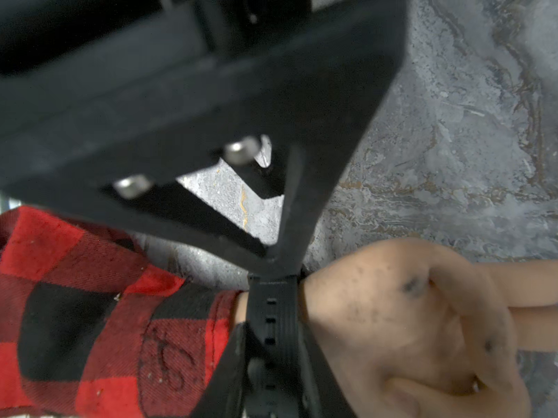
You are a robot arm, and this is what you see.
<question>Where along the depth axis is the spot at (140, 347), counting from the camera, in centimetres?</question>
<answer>12.0cm</answer>
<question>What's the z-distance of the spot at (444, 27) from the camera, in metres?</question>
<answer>0.172m</answer>
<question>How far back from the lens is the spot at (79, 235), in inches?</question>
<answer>5.4in</answer>
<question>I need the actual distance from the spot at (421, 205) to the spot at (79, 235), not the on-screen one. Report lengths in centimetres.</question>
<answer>22.1cm</answer>
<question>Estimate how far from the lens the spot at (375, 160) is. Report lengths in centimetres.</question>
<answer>16.8cm</answer>
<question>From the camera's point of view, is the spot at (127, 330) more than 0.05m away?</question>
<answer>yes</answer>
